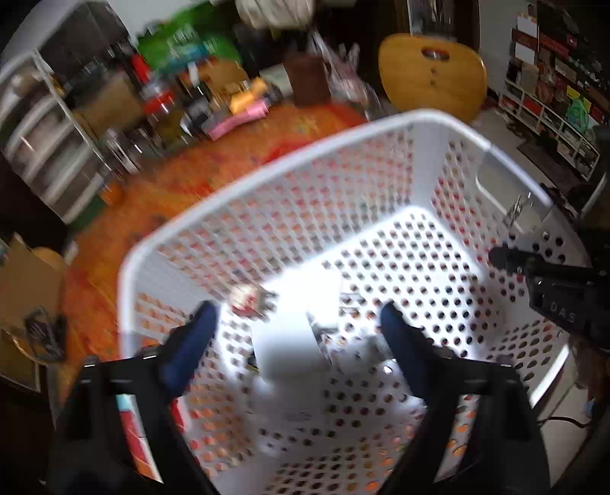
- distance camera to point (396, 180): 8.6 inches
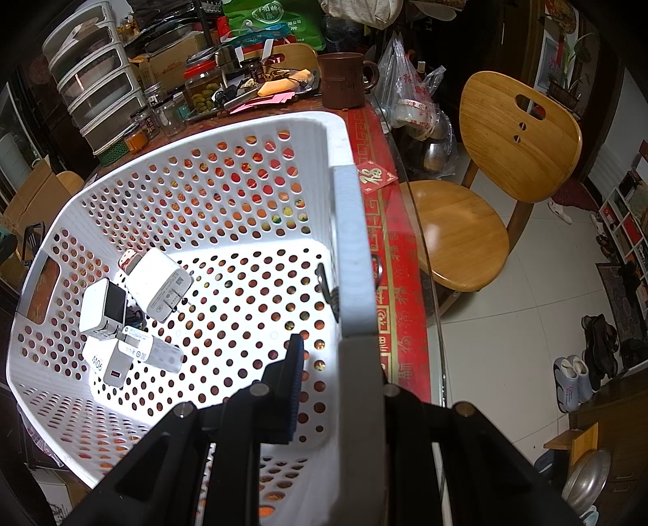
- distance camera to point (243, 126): 5.9 inches
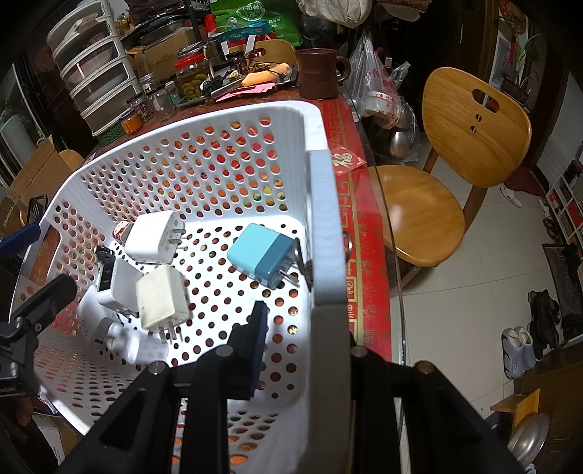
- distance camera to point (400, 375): 2.7 inches
